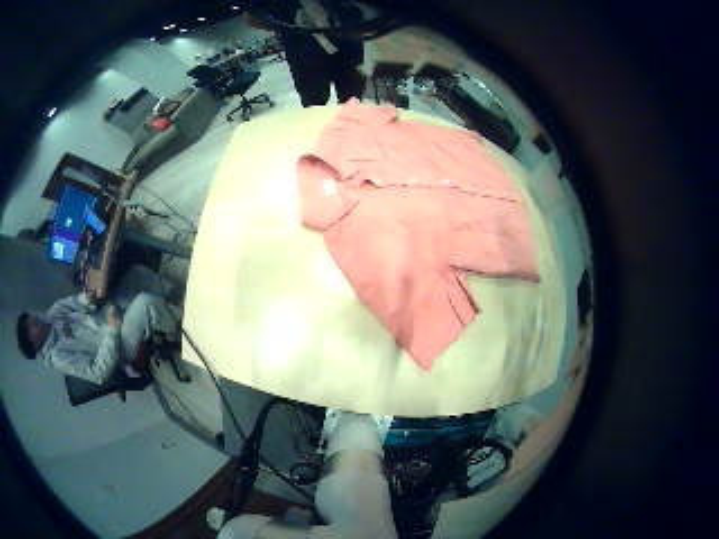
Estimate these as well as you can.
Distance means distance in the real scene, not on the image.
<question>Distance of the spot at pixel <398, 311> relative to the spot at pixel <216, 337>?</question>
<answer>13.8 inches</answer>
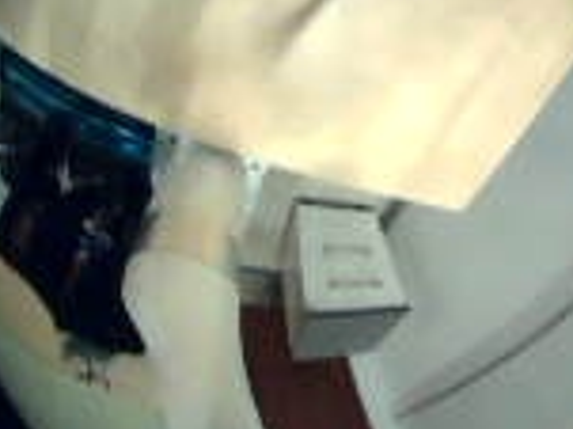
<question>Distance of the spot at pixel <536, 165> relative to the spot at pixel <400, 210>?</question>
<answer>27.5 inches</answer>
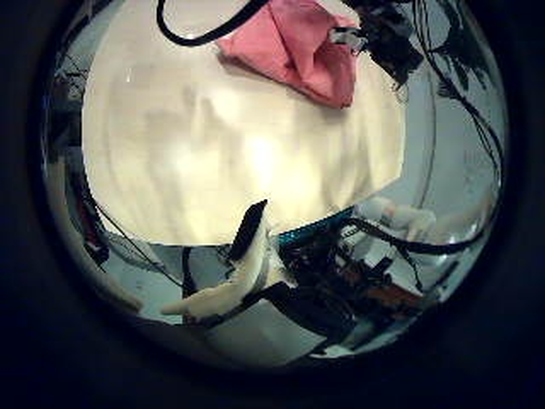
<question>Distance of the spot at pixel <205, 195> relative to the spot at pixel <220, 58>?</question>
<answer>9.7 inches</answer>
